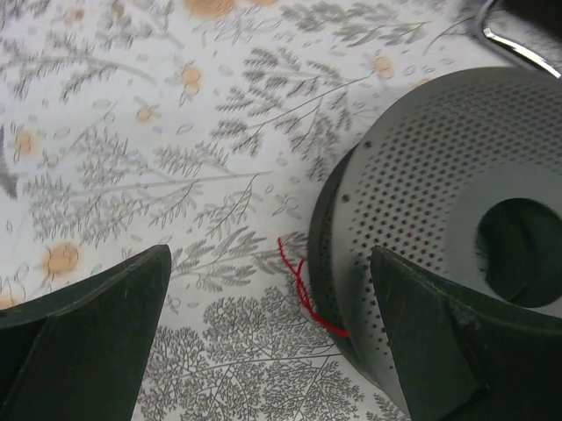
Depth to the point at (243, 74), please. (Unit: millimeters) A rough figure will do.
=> 242mm
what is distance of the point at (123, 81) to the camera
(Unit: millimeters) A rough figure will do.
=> 235mm
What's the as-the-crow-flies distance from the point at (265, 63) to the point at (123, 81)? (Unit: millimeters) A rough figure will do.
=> 99mm
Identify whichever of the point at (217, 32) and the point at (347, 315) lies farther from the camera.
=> the point at (217, 32)
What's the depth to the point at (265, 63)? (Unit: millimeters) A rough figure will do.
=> 245mm
